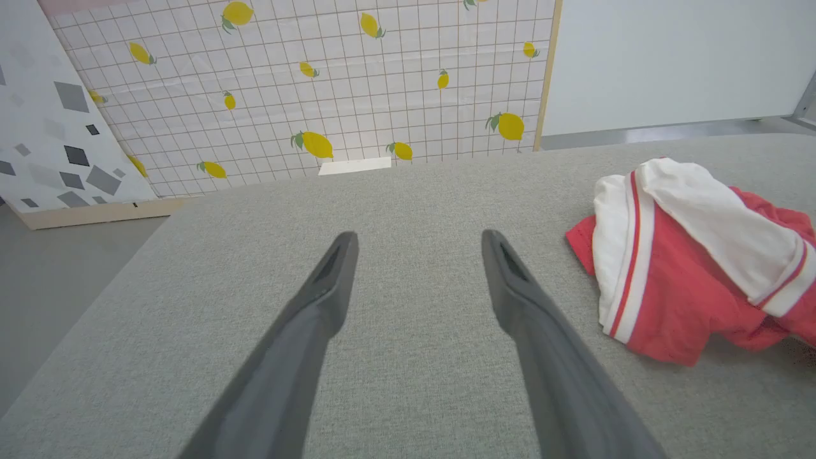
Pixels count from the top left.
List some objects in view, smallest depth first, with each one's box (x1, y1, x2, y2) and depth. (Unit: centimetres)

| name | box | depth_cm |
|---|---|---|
| red and white cloth | [567, 158, 816, 366] | 21.6 |
| white flat block | [318, 157, 391, 175] | 97.4 |
| white flat block | [543, 0, 816, 137] | 104.6 |

